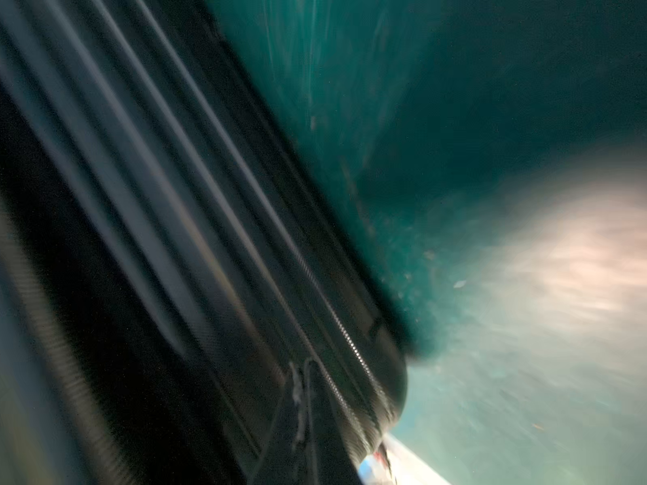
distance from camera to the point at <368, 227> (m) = 0.134
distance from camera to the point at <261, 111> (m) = 0.142
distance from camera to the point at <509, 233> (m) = 0.083
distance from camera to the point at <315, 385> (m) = 0.088
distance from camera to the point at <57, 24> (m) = 0.089
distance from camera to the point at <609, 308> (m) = 0.074
